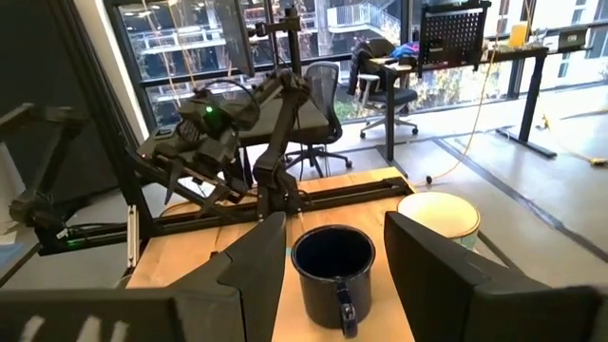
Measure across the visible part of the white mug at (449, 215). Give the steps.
Actual span ≈ 9.3 cm
Endpoints: (410, 195), (477, 230)
Span in the image = √((477 - 410)² + (230 - 195)²) = 76 px
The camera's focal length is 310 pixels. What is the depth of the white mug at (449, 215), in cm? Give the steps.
Distance from the camera = focal length × actual span / span in the image = 310 × 9.3 / 76 = 37.9 cm
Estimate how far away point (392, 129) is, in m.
3.276
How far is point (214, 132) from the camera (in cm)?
60.2
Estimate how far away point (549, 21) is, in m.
3.625
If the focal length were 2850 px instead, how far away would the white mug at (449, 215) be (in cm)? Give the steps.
Distance from the camera = focal length × actual span / span in the image = 2850 × 9.3 / 76 = 348.8 cm
